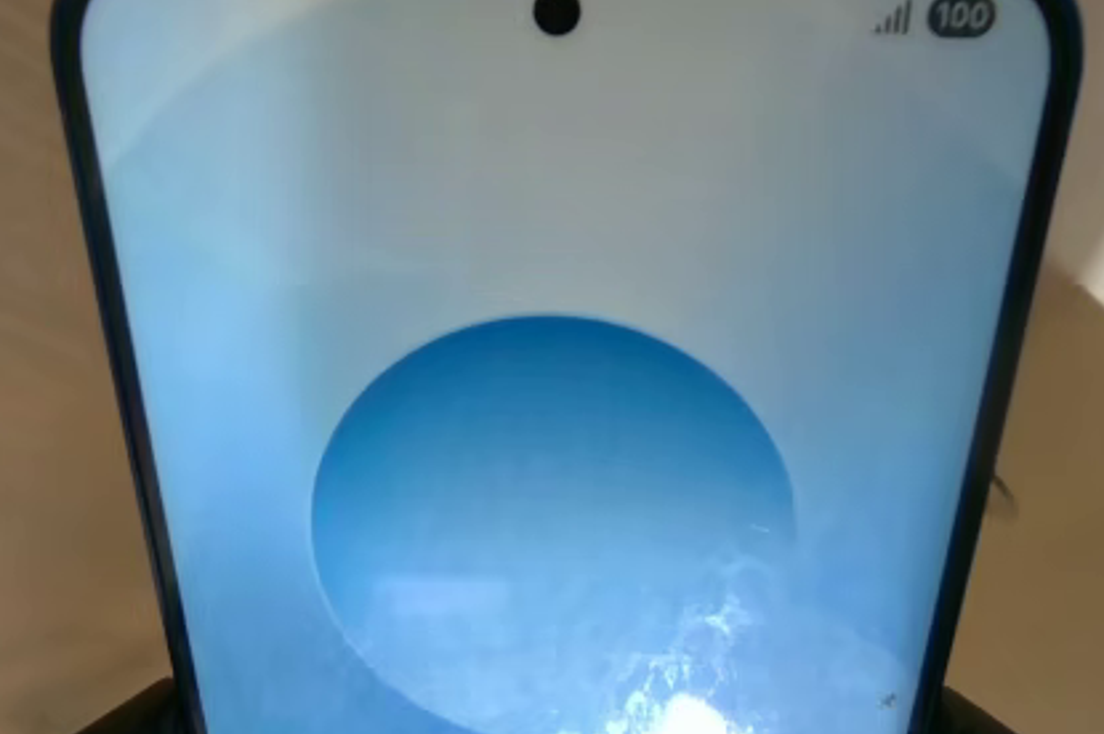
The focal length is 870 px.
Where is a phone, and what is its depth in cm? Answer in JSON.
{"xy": [565, 214], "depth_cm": 6.7}
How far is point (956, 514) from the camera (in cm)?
7.6
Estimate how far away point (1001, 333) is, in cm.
6.9
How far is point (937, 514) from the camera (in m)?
0.076
